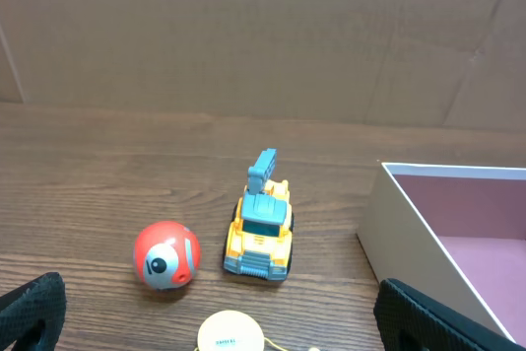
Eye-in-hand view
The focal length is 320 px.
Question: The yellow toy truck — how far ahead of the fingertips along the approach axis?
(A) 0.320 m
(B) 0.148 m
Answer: (B)

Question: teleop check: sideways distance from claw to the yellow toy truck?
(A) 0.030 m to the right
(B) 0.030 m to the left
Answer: (A)

